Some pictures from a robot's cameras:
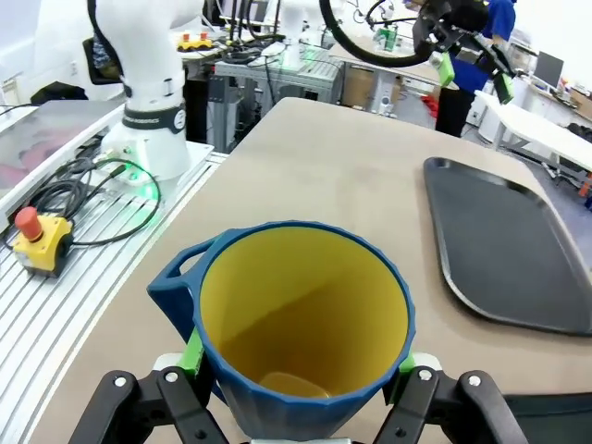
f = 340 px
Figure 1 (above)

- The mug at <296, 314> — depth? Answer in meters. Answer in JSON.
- {"estimate_m": 0.154}
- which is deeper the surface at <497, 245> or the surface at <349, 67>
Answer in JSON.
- {"estimate": "surface at <349, 67>"}
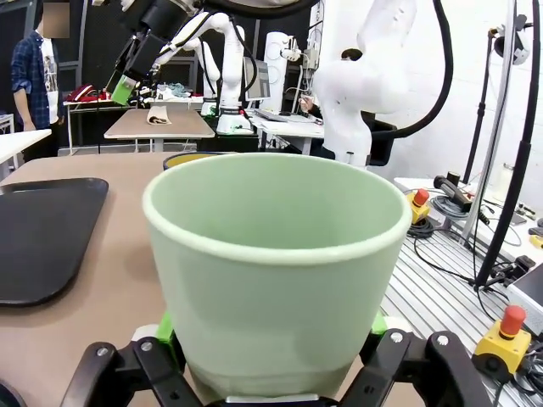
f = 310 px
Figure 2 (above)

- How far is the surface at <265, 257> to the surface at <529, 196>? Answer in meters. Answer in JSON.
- {"estimate_m": 2.268}
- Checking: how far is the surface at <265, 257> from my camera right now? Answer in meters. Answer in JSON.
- {"estimate_m": 0.062}
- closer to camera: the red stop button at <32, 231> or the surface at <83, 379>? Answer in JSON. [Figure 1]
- {"estimate": "surface at <83, 379>"}
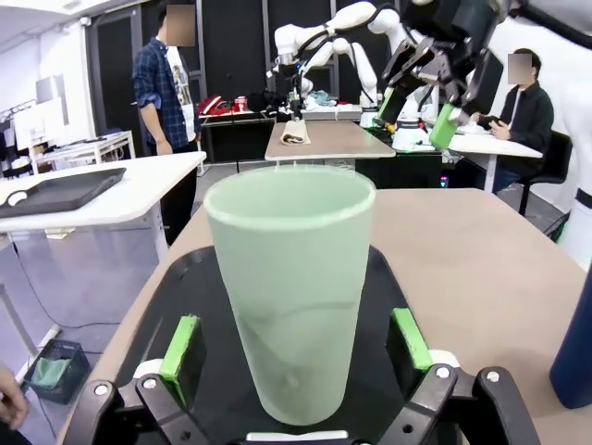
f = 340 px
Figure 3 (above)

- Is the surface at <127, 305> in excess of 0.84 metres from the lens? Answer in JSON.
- {"estimate": true}
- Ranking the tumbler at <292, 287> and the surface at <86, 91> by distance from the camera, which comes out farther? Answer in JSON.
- {"estimate": "surface at <86, 91>"}
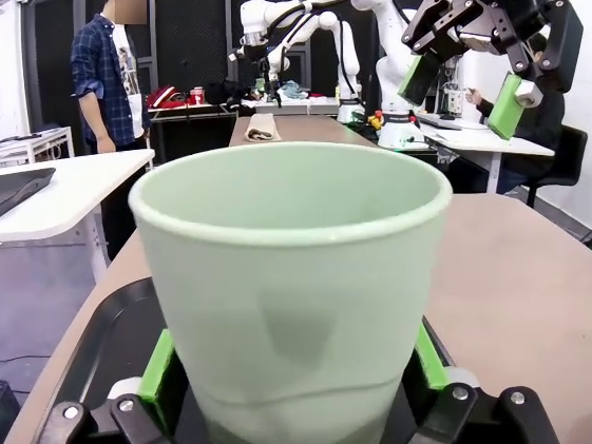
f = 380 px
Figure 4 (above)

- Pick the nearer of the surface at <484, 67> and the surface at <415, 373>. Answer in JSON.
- {"estimate": "surface at <415, 373>"}
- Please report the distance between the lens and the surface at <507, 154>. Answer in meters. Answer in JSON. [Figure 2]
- {"estimate_m": 1.714}
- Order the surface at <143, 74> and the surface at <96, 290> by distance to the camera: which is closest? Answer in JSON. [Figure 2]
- {"estimate": "surface at <96, 290>"}
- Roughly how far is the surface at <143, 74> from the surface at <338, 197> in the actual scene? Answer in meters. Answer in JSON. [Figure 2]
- {"estimate_m": 0.341}
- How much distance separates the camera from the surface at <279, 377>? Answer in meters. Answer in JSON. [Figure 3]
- {"estimate_m": 0.187}
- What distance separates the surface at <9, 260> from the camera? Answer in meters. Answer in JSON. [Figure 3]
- {"estimate_m": 2.335}
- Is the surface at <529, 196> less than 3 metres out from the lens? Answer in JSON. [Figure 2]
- {"estimate": true}
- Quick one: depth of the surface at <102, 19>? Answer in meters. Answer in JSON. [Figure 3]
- {"estimate_m": 3.677}
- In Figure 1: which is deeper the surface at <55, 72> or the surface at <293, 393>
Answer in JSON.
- {"estimate": "surface at <55, 72>"}
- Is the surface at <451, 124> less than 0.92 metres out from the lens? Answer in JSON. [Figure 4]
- {"estimate": false}
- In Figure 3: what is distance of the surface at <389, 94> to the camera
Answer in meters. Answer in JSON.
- {"estimate_m": 0.348}
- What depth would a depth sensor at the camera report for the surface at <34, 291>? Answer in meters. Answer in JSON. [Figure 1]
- {"estimate_m": 0.389}
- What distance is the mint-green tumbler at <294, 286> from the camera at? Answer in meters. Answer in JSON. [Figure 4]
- {"estimate_m": 0.066}
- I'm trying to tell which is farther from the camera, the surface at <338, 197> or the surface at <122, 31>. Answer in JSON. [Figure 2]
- {"estimate": "surface at <122, 31>"}
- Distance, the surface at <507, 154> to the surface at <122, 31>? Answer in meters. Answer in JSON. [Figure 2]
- {"estimate_m": 4.828}
